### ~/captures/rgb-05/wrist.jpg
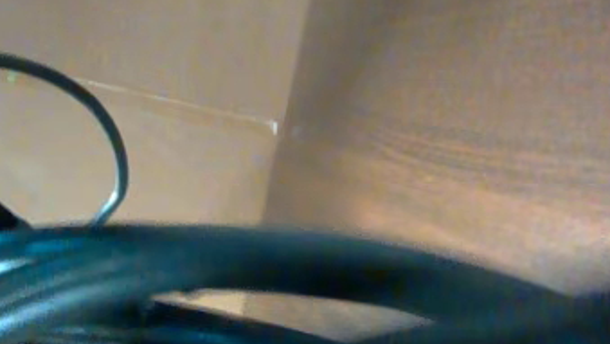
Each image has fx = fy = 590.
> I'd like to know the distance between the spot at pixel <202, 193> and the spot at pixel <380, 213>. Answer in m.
0.397 meters
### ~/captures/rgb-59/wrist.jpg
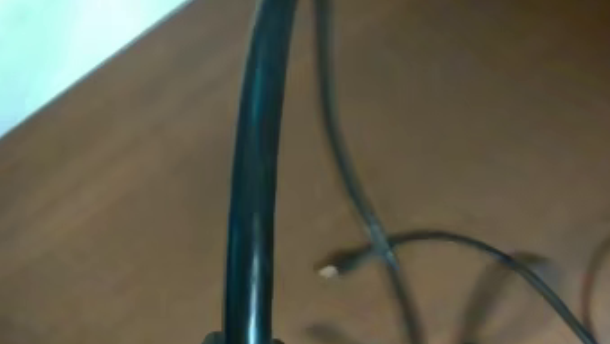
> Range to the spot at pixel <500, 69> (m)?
0.524 meters
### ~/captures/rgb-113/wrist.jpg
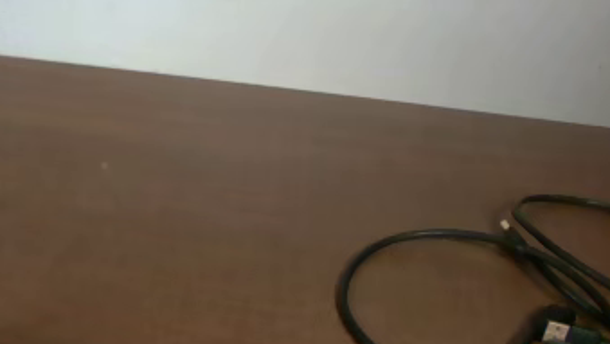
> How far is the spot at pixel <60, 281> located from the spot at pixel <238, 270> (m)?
0.108 meters
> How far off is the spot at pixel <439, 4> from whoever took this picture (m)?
0.579 meters
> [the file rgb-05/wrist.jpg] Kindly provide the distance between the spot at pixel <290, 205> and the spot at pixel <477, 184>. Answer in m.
0.399 meters
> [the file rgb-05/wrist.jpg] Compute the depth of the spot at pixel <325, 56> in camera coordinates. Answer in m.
0.851 meters
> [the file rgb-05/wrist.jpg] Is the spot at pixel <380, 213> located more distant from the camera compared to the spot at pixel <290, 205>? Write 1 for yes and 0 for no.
0
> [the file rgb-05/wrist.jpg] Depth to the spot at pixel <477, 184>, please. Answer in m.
0.503 meters
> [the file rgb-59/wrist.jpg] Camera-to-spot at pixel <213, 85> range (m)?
0.590 meters
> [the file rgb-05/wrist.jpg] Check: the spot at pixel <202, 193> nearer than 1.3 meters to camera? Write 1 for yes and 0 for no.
1
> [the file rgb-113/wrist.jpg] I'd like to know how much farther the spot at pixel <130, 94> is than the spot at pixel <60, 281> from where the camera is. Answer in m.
0.233 meters
